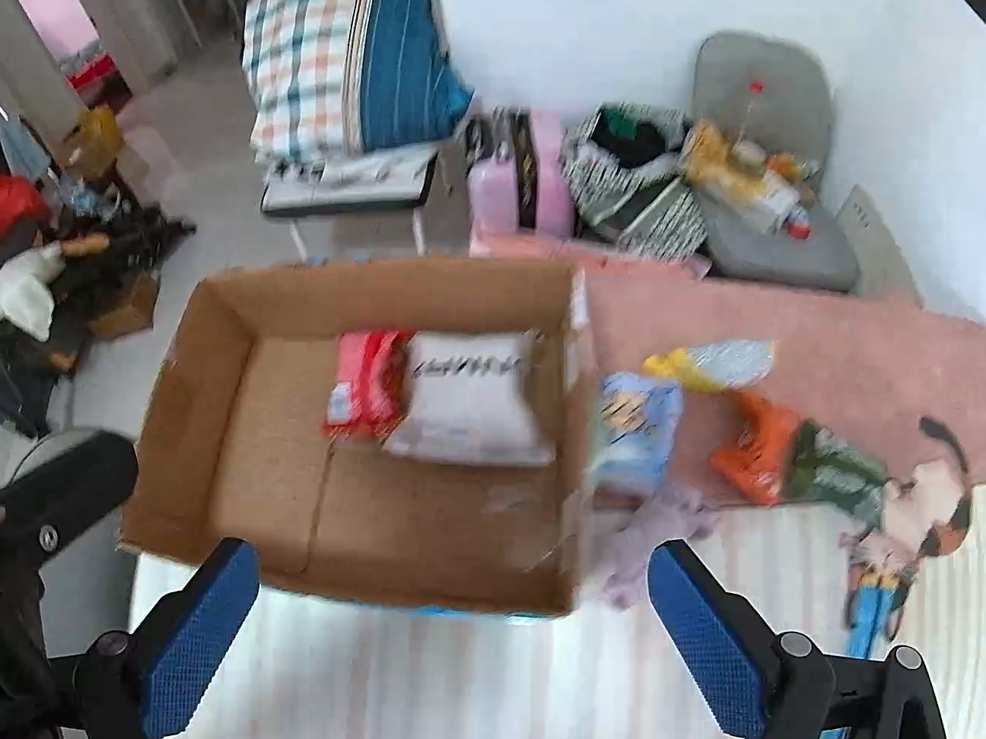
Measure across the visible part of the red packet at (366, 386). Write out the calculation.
Physical size ≈ 9.3 cm
Endpoints: (362, 437), (372, 331)
Apparent size = sqrt((372 - 362)^2 + (437 - 331)^2) = 106 px
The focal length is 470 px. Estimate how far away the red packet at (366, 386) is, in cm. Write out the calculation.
Depth = focal length * physical size / apparent size = 470 * 9.3 / 106 = 41.2 cm
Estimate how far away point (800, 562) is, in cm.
30.8
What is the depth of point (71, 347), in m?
1.368
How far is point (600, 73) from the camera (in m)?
0.856
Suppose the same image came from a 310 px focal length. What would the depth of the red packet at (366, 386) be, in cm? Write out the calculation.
Depth = focal length * physical size / apparent size = 310 * 9.3 / 106 = 27.2 cm
